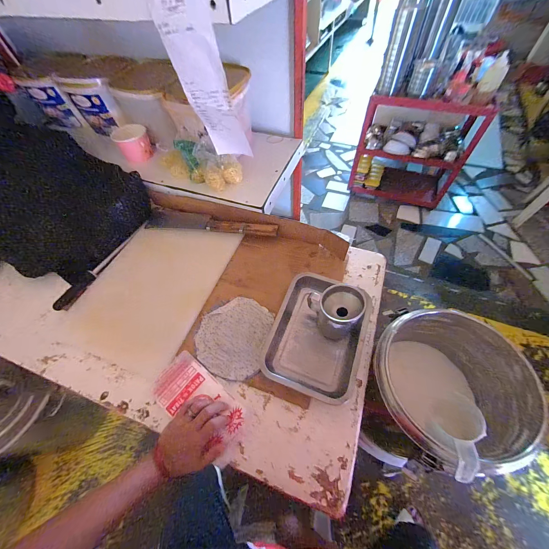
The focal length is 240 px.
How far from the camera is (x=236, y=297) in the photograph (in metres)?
0.605

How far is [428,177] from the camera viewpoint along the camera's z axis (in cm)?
166.0

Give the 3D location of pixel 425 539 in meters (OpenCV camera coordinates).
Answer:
(0.546, 0.955, 0.866)

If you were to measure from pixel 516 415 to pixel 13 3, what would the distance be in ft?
4.006

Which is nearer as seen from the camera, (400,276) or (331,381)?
(331,381)

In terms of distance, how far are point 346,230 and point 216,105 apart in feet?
4.656

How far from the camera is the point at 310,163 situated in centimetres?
220.4

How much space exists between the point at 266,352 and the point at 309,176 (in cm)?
189.5

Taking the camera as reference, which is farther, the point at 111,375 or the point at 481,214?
the point at 481,214

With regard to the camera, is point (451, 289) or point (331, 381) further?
point (451, 289)

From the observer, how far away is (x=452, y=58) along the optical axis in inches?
49.21

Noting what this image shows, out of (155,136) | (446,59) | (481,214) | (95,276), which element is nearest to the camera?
(95,276)

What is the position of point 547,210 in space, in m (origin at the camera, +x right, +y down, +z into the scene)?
(1.953, -0.456, 1.714)

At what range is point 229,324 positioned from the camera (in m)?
0.566

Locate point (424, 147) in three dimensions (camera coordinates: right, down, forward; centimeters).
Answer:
(89.7, -75.4, 144.1)

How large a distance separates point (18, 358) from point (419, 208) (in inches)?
83.51

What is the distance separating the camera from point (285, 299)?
1.836ft

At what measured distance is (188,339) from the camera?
0.557m

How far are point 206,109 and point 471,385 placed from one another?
848 mm

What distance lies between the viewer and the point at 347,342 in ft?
1.714

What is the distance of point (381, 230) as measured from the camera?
5.502ft

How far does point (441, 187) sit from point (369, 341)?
1612mm

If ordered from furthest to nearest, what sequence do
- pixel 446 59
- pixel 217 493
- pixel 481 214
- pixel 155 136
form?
pixel 481 214
pixel 446 59
pixel 155 136
pixel 217 493
